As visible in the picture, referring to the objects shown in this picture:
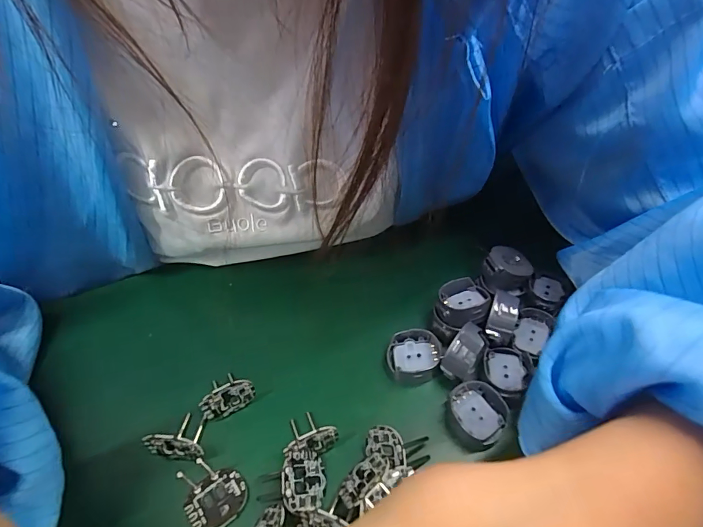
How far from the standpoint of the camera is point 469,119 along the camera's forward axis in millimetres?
190

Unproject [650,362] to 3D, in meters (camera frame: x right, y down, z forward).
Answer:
(0.069, 0.023, 0.091)

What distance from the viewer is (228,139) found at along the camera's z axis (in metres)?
0.210

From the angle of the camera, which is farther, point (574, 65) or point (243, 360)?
point (243, 360)

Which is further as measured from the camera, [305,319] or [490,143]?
[305,319]

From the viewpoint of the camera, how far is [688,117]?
15.4 centimetres

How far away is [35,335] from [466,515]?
0.248 metres

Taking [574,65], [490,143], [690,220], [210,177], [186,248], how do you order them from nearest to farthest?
1. [690,220]
2. [574,65]
3. [490,143]
4. [210,177]
5. [186,248]

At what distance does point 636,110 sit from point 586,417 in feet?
0.425

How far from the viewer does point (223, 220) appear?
0.231 m

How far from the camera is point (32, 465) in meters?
0.146

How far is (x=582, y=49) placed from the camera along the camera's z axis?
0.166 metres

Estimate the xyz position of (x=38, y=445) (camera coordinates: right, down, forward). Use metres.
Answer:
(-0.101, 0.059, 0.148)

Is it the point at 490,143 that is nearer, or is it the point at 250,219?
the point at 490,143

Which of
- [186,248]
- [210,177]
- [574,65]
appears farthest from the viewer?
[186,248]

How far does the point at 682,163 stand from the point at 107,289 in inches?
12.12

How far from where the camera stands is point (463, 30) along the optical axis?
146 mm

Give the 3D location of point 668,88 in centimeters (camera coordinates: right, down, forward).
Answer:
(12.5, -6.9, 15.5)

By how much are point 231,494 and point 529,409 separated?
13.2 centimetres

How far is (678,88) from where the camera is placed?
153mm

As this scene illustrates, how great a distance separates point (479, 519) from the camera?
7.4 centimetres

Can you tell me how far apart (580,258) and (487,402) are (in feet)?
0.287

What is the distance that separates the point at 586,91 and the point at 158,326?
25.0 centimetres
